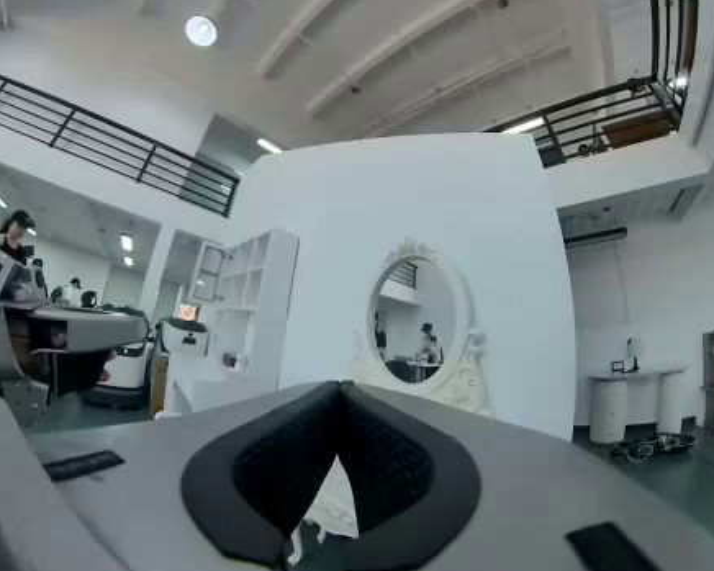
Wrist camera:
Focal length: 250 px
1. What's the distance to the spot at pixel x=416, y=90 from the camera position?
The spot at pixel x=416, y=90 sits about 4.11 meters away.
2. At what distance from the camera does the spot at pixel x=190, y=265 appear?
Approximately 3.73 meters.
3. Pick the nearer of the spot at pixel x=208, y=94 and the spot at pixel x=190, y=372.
It looks like the spot at pixel x=190, y=372 is nearer.
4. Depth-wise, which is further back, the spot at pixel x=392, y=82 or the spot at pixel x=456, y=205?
The more distant is the spot at pixel x=392, y=82.
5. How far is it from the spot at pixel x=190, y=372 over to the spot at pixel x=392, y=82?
Around 5.66 meters, point to point.
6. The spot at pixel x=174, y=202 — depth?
2.95 meters from the camera.
